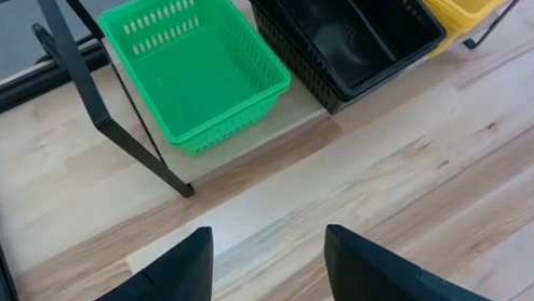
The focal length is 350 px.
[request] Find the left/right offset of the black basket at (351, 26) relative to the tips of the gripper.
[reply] The side-to-side move that centers the gripper on the black basket at (351, 26) is 11.2 cm right.
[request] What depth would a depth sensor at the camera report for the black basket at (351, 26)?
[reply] The camera is separated from the black basket at (351, 26) by 37.1 cm.
